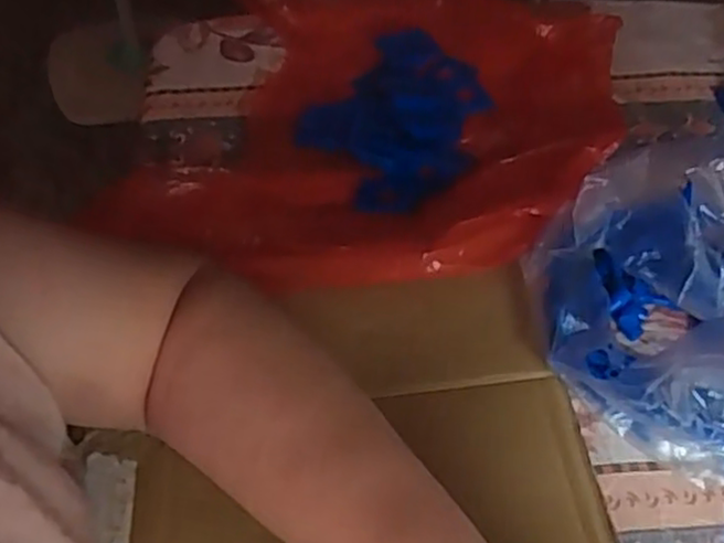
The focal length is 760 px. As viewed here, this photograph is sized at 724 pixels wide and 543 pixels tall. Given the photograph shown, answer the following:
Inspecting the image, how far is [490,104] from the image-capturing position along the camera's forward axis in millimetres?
547

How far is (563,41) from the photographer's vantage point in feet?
1.882

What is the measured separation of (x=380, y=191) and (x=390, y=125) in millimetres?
65

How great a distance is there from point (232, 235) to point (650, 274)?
24.1 centimetres

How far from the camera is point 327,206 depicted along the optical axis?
0.475 metres

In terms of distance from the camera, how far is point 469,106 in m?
0.546

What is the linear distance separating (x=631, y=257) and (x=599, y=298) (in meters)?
0.035

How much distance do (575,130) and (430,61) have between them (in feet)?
0.433

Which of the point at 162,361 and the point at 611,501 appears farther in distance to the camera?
the point at 611,501

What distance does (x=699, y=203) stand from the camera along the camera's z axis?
1.293 feet

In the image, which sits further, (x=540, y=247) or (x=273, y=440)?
(x=540, y=247)

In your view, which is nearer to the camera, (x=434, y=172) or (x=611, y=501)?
(x=611, y=501)

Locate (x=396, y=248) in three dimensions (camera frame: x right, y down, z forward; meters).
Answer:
(0.020, -0.013, 0.423)

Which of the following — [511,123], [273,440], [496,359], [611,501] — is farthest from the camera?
[511,123]

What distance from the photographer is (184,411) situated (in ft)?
1.062

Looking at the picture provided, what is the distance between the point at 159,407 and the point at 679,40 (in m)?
0.522

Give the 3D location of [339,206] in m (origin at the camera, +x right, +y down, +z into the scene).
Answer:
(-0.014, -0.041, 0.476)

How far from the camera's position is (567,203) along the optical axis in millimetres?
432

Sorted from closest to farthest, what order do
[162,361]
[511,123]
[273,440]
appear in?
1. [273,440]
2. [162,361]
3. [511,123]

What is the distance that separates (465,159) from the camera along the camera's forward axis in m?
0.510

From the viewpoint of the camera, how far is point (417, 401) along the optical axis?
0.405 meters

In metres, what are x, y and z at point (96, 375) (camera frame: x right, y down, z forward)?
(-0.109, 0.043, 0.319)

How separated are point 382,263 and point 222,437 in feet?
0.479
